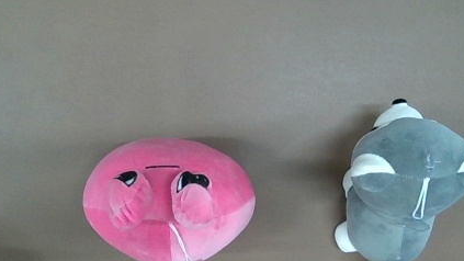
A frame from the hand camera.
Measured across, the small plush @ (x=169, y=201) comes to 16.8 cm.
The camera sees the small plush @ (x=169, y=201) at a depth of 39.9 cm.
